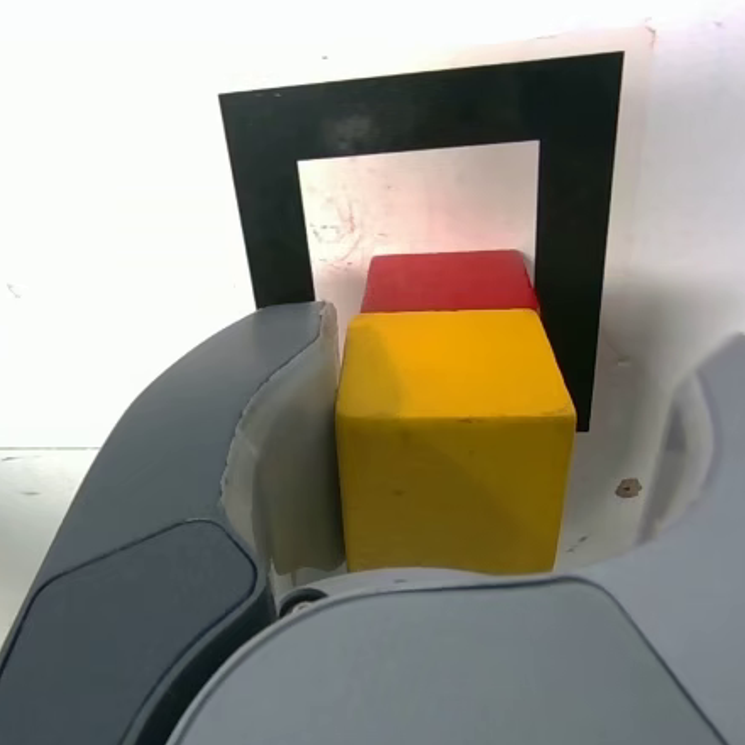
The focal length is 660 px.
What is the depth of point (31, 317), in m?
0.208
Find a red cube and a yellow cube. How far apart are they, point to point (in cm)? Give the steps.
Red cube: pixel (447, 280), depth ≈ 16.6 cm
Yellow cube: pixel (456, 441), depth ≈ 11.4 cm
Difference across the image ≈ 3.6 cm
Depth difference = 16.6 - 11.4 = 5.2 cm
Distance = √(difference across the image² + depth difference²) = √(3.6² + 5.2²) = 6.3 cm
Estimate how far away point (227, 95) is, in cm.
16.7
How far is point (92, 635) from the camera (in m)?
0.065
